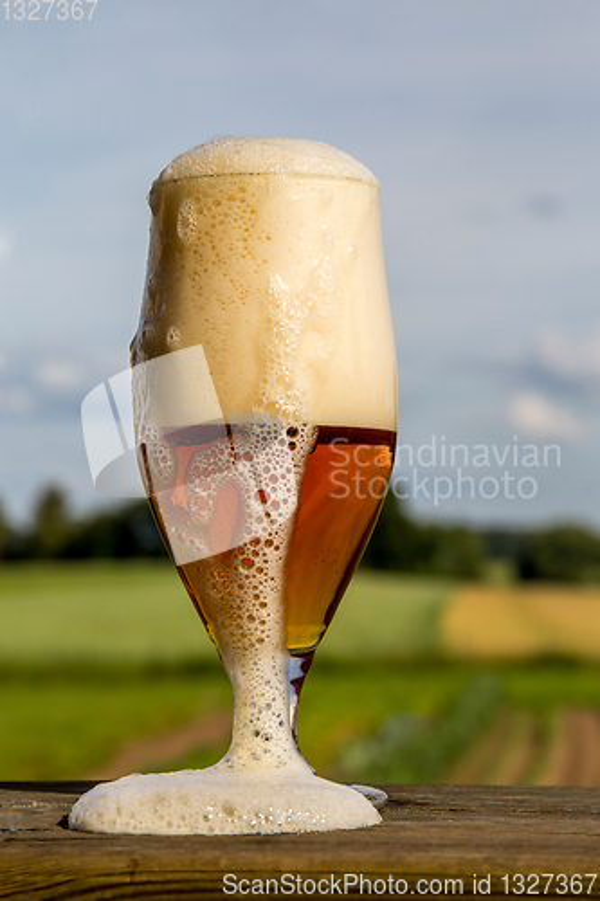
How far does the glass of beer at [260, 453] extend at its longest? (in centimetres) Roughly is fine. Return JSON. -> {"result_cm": 18}
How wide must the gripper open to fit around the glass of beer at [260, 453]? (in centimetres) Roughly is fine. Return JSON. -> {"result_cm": 7}
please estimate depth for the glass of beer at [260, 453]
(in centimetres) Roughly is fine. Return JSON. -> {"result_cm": 42}
